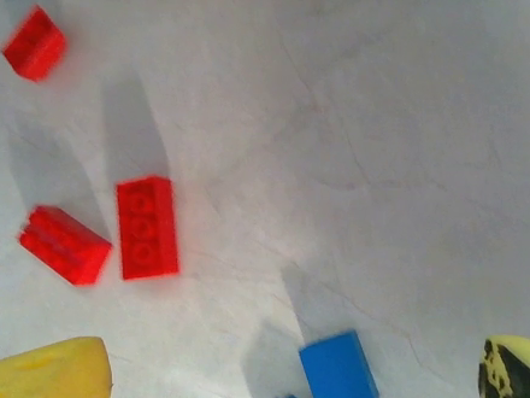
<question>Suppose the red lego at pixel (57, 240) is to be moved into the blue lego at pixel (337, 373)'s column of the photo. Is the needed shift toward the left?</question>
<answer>no</answer>
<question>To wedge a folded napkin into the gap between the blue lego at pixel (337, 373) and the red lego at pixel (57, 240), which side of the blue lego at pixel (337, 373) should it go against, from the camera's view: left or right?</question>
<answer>left</answer>
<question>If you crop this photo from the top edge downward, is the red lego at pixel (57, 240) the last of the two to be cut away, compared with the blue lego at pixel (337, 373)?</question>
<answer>no</answer>
